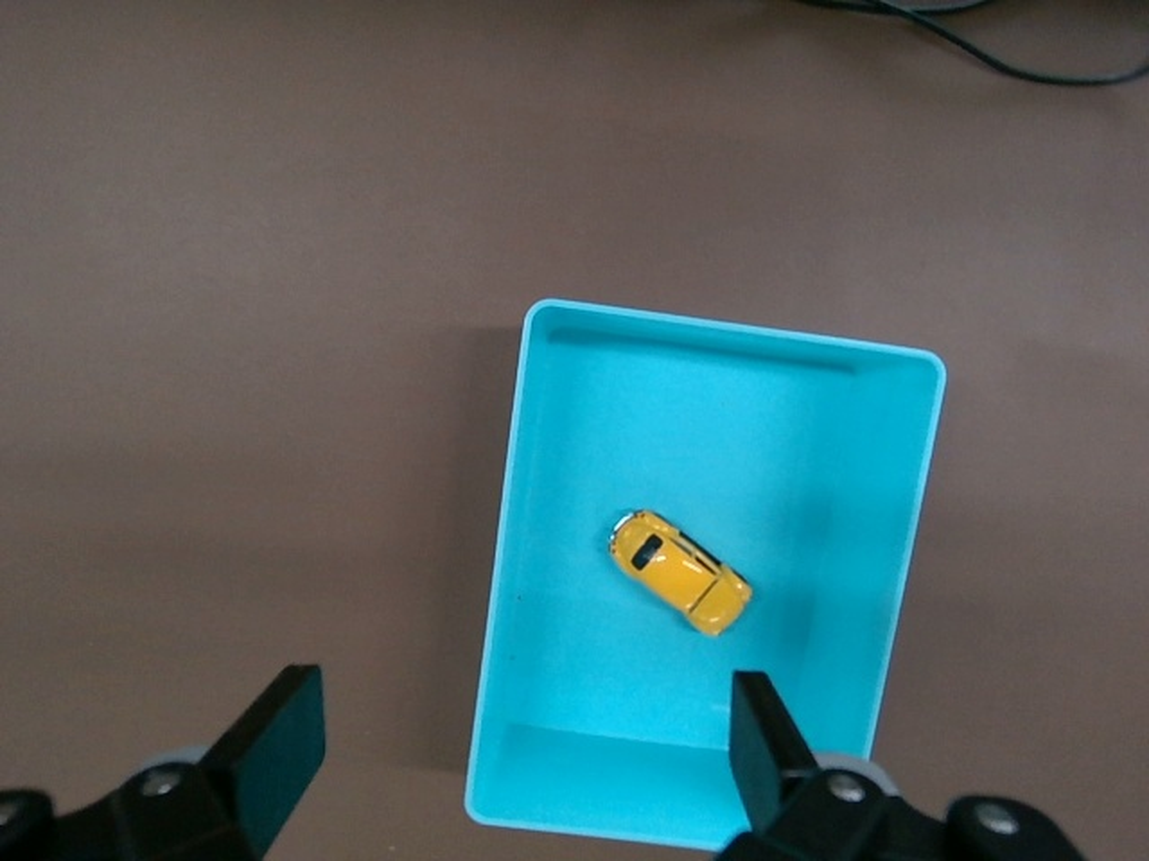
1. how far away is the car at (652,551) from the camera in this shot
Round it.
47 cm.
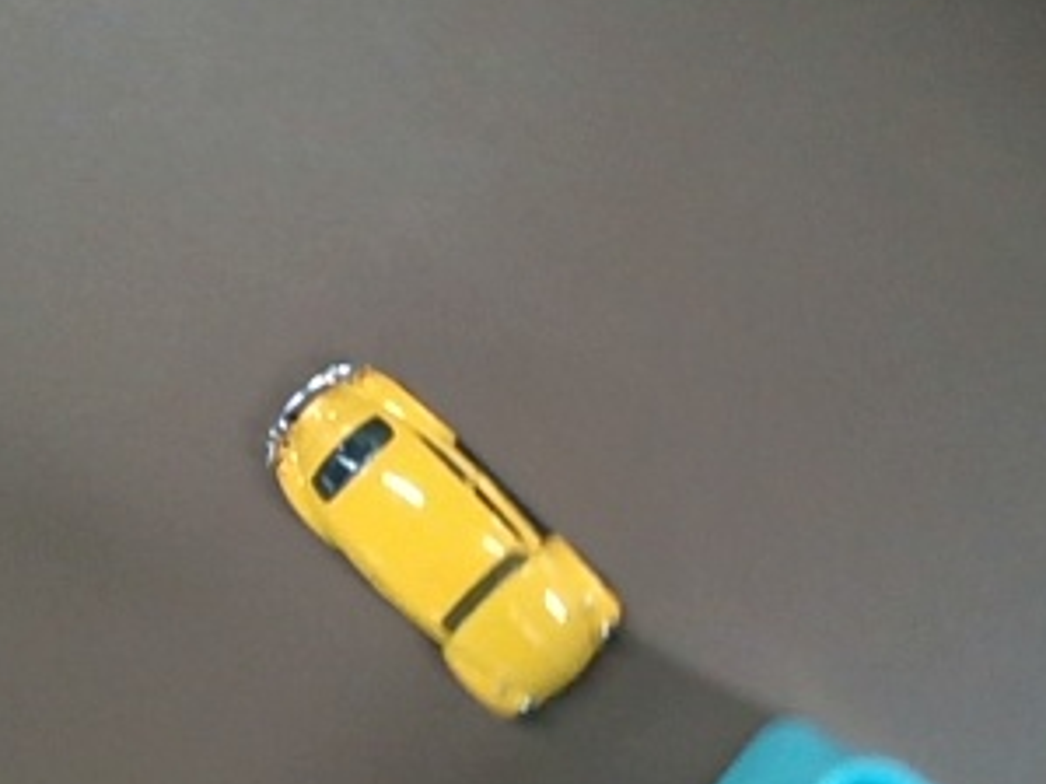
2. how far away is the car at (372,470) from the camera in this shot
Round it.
36 cm.
